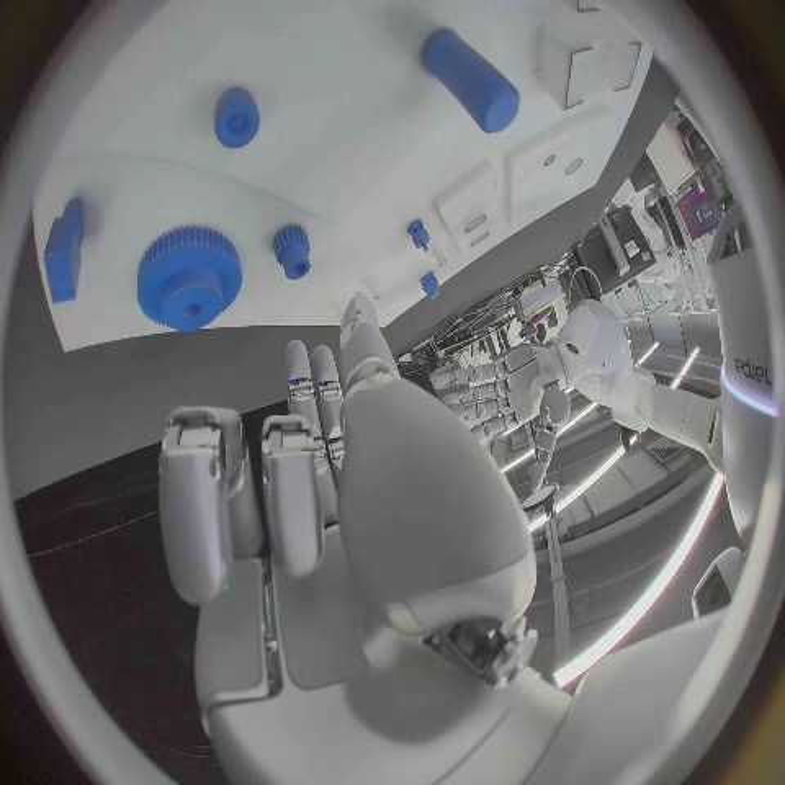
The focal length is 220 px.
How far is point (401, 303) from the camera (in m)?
0.317
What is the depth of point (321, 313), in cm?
22.5
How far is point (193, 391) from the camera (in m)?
0.211
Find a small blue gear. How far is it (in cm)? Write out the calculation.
Position in the image: (295, 246)
Opposite edges: (291, 224), (291, 278)
Apparent span = 278 - 224 = 54 px
Physical span ≈ 2.7 cm
Distance = focal length * physical span / apparent span = 220 * 2.7 / 54 = 11.0 cm
